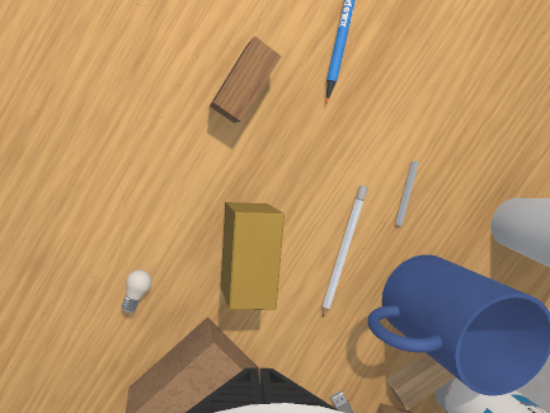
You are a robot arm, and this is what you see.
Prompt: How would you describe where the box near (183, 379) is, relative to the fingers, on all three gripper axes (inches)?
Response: left by 1.9 inches, down by 4.0 inches and forward by 5.8 inches

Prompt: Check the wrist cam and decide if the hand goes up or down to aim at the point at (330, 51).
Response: up

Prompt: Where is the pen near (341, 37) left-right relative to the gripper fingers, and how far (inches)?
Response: right by 2.9 inches

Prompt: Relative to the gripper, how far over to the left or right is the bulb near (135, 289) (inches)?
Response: left by 3.4 inches

